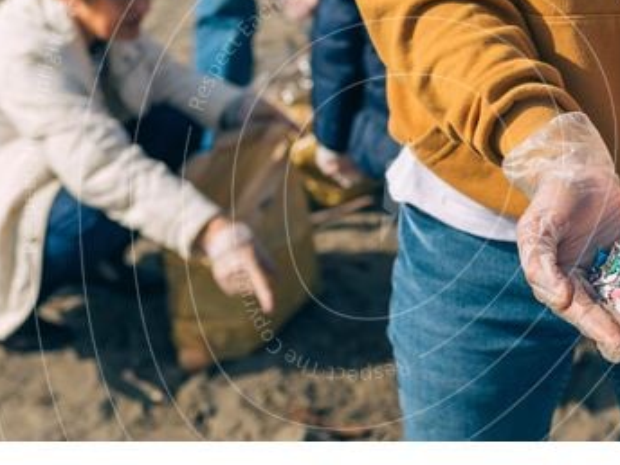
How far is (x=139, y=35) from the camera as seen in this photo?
384 cm

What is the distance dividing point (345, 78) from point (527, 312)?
133 cm

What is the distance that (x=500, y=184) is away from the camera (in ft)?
7.01

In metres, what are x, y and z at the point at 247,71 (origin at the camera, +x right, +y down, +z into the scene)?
(-0.17, -0.45, 4.35)

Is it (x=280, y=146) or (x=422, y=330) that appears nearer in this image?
(x=422, y=330)

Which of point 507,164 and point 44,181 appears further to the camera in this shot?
point 44,181

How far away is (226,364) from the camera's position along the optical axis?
3841 millimetres

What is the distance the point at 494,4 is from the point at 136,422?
191 cm

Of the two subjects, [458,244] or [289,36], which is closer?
[458,244]

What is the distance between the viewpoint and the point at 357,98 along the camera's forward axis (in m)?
3.57

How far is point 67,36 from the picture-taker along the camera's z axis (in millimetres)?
3650

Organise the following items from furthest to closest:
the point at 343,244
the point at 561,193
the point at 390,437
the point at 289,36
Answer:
the point at 289,36 → the point at 343,244 → the point at 390,437 → the point at 561,193

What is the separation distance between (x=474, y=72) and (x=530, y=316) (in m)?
0.38

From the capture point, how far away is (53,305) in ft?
13.4

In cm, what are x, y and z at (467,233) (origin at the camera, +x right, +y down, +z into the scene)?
(22, 0, 217)

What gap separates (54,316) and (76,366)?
8.8 inches

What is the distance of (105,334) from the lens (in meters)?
3.99

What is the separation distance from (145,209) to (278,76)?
39.6 inches

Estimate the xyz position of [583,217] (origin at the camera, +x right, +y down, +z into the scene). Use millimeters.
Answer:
(383, -22, 2148)

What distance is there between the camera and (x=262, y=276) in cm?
351

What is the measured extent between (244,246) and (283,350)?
18.0 inches

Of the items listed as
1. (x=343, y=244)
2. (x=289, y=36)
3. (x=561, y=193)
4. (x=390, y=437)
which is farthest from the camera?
(x=289, y=36)

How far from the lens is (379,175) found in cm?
384
